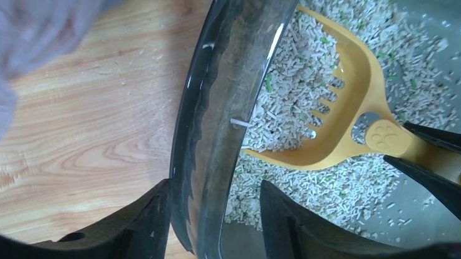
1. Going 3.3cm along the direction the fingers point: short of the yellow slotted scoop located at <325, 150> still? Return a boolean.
true
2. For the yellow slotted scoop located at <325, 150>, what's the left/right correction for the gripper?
It comes to 3.1in to the right.
